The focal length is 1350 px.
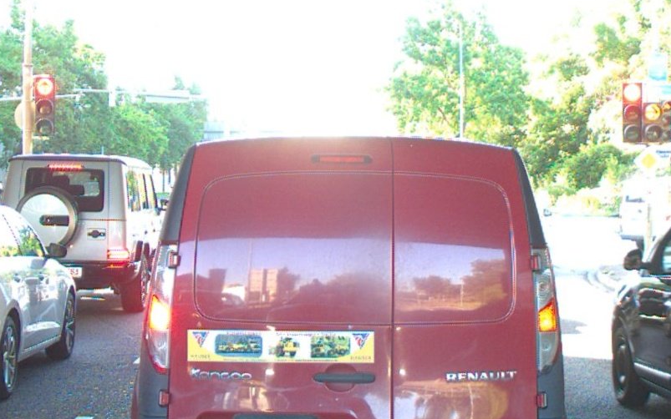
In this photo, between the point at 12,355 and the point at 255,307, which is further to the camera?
the point at 12,355

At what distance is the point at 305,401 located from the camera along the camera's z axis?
5.03 metres

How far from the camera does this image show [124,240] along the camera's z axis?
17.1 meters

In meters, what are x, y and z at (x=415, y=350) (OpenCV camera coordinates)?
(0.30, 0.51, 5.05)

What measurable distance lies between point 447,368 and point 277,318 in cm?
67

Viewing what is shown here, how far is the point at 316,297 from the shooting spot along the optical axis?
5.06 meters

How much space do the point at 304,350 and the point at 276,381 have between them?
0.16 meters

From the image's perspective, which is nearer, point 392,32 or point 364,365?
point 364,365

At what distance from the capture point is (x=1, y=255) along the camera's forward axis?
10384 mm

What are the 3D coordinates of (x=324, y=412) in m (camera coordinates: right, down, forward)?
(-0.04, 0.73, 5.06)

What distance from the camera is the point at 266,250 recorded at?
16.6ft

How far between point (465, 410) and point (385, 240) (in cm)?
67

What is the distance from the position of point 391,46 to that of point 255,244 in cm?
7203

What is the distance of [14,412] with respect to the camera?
9.61 metres

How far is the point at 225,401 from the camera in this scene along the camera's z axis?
16.5 ft

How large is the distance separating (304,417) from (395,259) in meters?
0.66

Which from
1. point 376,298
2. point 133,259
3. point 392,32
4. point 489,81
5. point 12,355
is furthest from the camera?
point 392,32

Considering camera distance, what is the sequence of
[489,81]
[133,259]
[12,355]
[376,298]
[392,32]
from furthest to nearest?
[392,32] → [489,81] → [133,259] → [12,355] → [376,298]

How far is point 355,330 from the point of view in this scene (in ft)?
16.8

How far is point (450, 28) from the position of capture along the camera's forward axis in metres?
73.7

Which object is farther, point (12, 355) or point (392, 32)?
point (392, 32)

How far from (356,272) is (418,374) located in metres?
0.43

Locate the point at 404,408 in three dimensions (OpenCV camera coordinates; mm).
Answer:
(256, 706, 5015)
